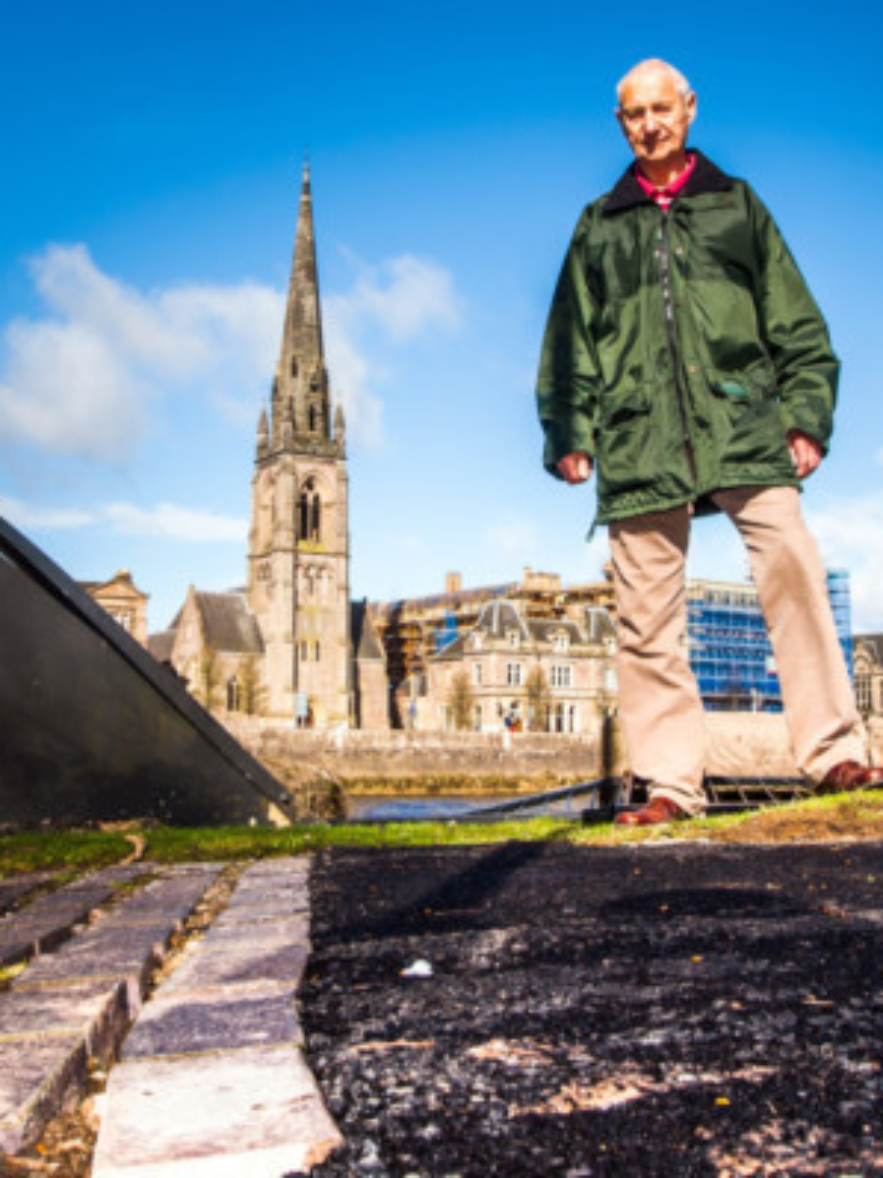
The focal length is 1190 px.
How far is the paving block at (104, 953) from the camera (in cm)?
252.7
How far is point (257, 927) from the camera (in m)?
2.889
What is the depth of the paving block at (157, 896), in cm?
356.2
